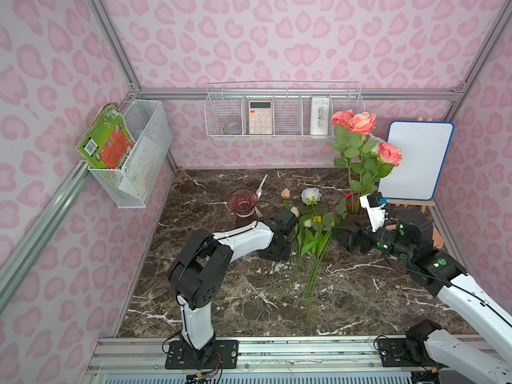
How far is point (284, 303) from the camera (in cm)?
84.0
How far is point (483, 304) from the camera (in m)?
0.470
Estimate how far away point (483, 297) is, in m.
0.480
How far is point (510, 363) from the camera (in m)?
0.432
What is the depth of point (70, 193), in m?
0.642
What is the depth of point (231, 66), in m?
0.918
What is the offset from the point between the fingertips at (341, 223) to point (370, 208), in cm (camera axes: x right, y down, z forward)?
5.2, -4.7, -8.7
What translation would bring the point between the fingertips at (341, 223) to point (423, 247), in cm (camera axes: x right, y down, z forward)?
13.9, 2.9, -17.0
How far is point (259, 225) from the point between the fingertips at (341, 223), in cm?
22.9
